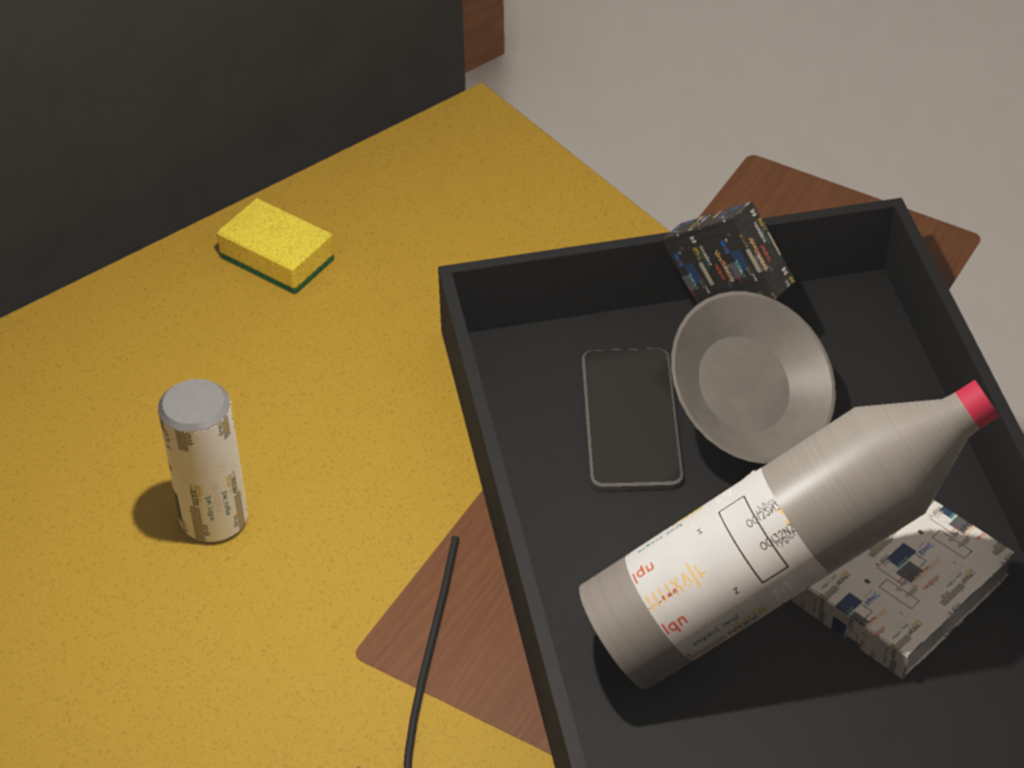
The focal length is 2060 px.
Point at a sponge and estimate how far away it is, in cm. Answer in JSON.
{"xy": [275, 245], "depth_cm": 177.9}
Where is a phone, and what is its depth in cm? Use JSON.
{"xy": [631, 420], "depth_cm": 165.8}
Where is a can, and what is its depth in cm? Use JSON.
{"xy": [203, 459], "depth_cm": 151.7}
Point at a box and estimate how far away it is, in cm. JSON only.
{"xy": [728, 254], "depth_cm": 164.8}
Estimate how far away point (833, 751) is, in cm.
144.7
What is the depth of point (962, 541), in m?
1.542
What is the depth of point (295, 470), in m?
1.640
